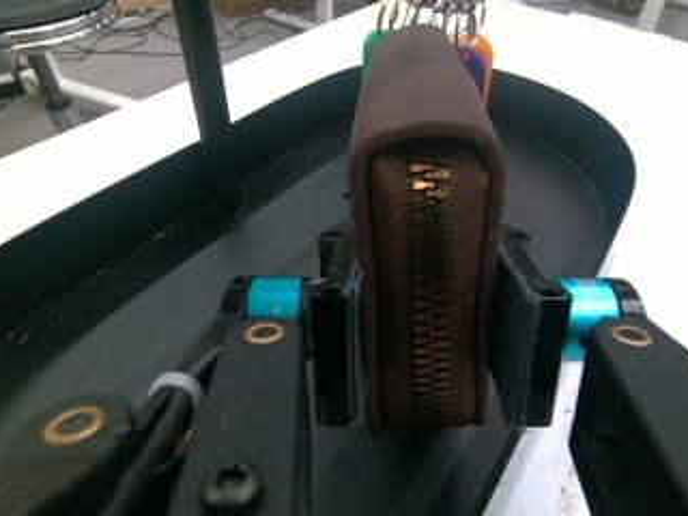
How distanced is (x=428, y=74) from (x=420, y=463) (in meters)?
0.101

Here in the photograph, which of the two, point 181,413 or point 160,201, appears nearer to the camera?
point 181,413

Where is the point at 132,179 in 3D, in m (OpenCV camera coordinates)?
(-0.076, -0.028, 0.174)

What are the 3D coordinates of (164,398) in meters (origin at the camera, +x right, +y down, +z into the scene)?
(-0.025, 0.020, 0.068)

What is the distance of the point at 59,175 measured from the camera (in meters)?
0.255

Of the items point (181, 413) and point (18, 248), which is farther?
point (18, 248)

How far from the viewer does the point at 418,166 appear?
0.077 meters

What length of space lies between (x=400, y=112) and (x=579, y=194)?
16.7 centimetres

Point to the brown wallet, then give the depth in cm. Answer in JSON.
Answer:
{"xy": [424, 216], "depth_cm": 7.9}

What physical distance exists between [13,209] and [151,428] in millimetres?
215

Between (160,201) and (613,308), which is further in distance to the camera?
(160,201)

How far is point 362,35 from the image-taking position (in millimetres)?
369

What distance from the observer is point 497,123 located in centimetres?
25.1

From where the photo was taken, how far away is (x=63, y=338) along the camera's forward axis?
16.0cm

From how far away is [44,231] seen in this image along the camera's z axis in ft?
0.513

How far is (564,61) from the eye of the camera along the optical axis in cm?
33.3

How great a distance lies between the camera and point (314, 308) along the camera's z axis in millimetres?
82
